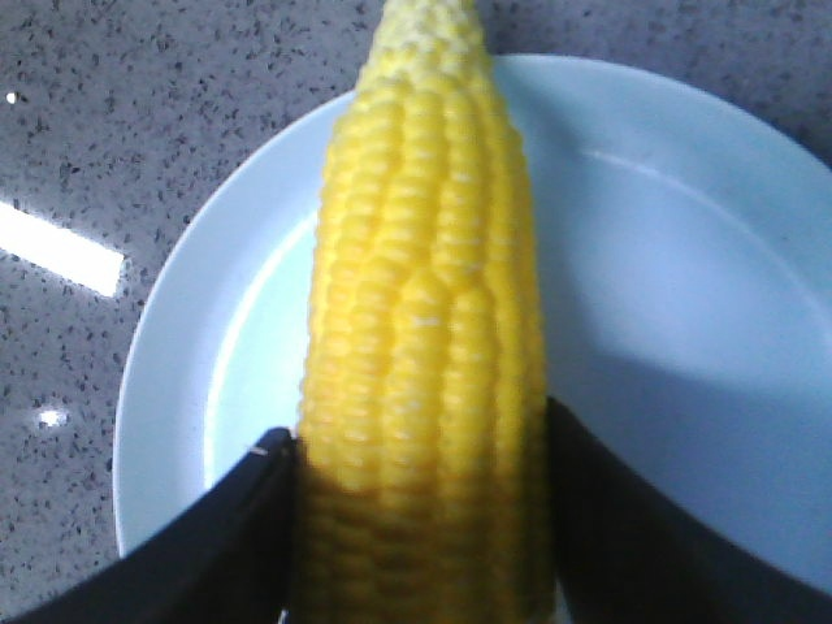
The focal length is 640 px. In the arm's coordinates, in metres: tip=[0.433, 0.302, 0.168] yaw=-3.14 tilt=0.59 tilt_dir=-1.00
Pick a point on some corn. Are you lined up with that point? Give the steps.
Corn: pixel (423, 525)
Going straight down, the gripper lands at: (428, 472)
Error right in the picture: about 0.006 m
Error up in the picture: about -0.005 m
Picture right, in the arm's axes = (cos(yaw), sin(yaw)) = (cos(-3.14), sin(-3.14)) = (-1.000, -0.002)
Picture up, in the arm's axes = (-sin(yaw), cos(yaw)) = (0.002, -1.000)
Move = error right * picture right + error up * picture up = 0.006 * (-1.000, -0.002) + (-0.005) * (0.002, -1.000) = (-0.006, 0.005) m
Goal = tip + move = (0.433, 0.302) + (-0.006, 0.005) = (0.427, 0.307) m
Distance to move = sqrt((-0.006)^2 + 0.005^2) = 0.008 m
Lined up (within 0.02 m)? 0.008 < 0.02, so yes
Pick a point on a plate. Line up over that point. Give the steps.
Plate: pixel (685, 215)
Going straight down, the gripper lands at: (428, 472)
Error right in the picture: about 0.048 m
Error up in the picture: about 0.050 m
Picture right, in the arm's axes = (cos(yaw), sin(yaw)) = (cos(-3.14), sin(-3.14)) = (-1.000, -0.002)
Picture up, in the arm's axes = (-sin(yaw), cos(yaw)) = (0.002, -1.000)
Move = error right * picture right + error up * picture up = 0.048 * (-1.000, -0.002) + 0.050 * (0.002, -1.000) = (-0.048, -0.050) m
Goal = tip + move = (0.433, 0.302) + (-0.048, -0.050) = (0.385, 0.252) m
Distance to move = sqrt((-0.048)^2 + (-0.050)^2) = 0.069 m
Already lined up (within 0.02 m)? 0.069 >= 0.02, so no
